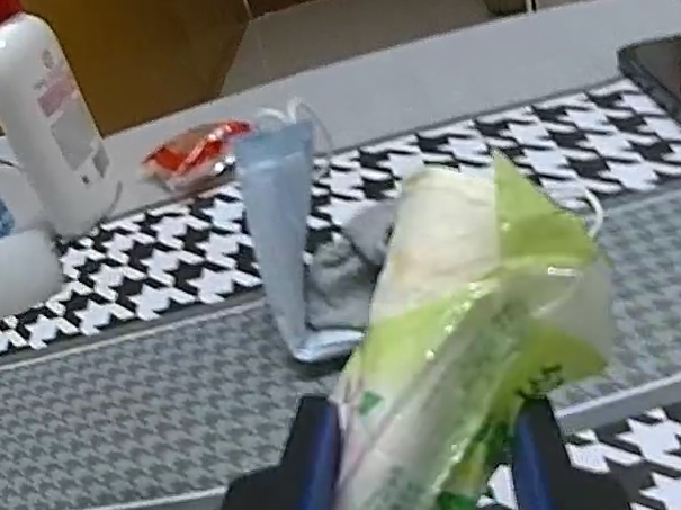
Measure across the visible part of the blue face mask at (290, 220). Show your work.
Actual size ≈ 9.4 cm
Edge pixels: (270, 127), (323, 363)
Size in pixels = √((323 - 270)² + (363 - 127)²) = 242 px
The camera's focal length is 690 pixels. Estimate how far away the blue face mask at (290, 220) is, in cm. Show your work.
Depth = focal length · actual size / size in pixels = 690 · 9.4 / 242 = 26.8 cm
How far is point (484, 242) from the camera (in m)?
0.120
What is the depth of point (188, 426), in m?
0.260
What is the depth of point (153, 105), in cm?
206.0
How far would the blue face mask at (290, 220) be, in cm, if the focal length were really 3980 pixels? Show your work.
Depth = focal length · actual size / size in pixels = 3980 · 9.4 / 242 = 154.6 cm
